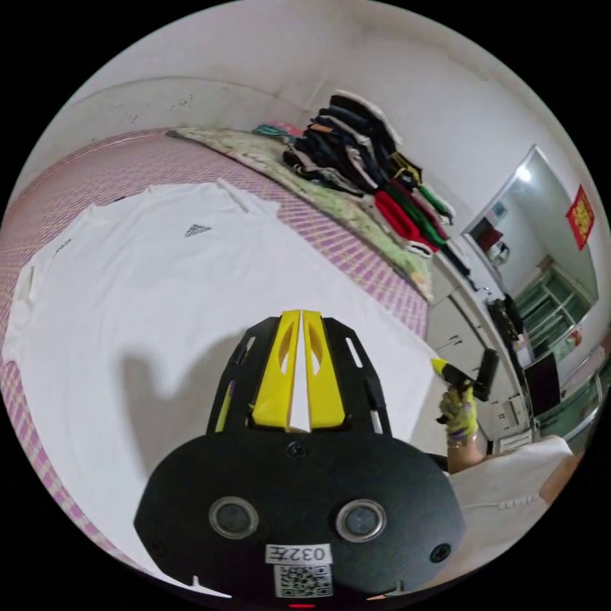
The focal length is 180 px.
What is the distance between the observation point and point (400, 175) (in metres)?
0.91

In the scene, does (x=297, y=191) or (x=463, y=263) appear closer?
(x=297, y=191)

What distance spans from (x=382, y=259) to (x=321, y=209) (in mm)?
290

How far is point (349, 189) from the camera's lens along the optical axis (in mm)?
800

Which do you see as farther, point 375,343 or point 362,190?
point 362,190

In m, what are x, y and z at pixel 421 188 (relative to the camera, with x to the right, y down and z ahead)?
(0.722, -0.786, 0.834)

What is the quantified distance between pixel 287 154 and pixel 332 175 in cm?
24.9

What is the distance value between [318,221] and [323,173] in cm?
33.6

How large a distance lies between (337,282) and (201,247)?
28.6cm

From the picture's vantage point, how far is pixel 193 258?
256mm

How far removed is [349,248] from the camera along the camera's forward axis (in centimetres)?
52.5

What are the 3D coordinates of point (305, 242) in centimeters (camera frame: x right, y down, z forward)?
(-0.6, -17.6, 43.2)

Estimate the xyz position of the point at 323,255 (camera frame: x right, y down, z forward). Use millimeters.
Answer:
(39, -140, 432)

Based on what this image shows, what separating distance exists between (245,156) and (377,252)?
0.79 metres

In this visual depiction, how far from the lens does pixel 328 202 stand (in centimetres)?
62.4

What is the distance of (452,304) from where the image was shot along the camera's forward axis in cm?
135.4

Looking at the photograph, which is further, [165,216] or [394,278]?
[394,278]

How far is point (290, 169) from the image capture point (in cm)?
67.5

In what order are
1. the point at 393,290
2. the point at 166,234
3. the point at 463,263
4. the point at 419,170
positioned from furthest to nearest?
the point at 463,263 > the point at 419,170 > the point at 393,290 > the point at 166,234

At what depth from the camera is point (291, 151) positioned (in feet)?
2.08

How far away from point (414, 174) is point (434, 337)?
1.56 meters

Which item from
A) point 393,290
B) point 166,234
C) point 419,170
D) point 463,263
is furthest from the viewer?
point 463,263

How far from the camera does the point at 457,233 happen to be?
1.39 meters
